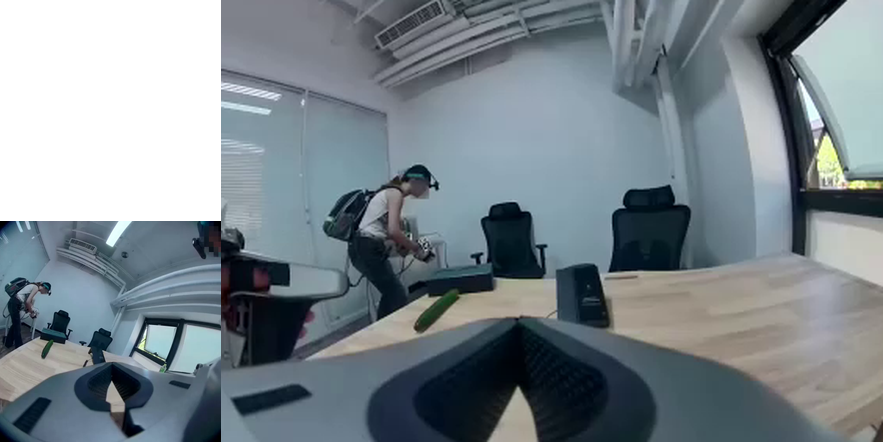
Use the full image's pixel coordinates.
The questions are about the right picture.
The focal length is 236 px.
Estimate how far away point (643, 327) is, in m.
0.426
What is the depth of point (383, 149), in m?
2.512
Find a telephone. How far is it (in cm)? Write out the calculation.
Location: (580, 293)
Edge pixels: (556, 296), (605, 296)
Apparent size = 605 - 556 = 49 px
Real size: about 11.5 cm
Depth = focal length * real size / apparent size = 236 * 11.5 / 49 = 55.4 cm
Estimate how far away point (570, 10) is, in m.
1.751
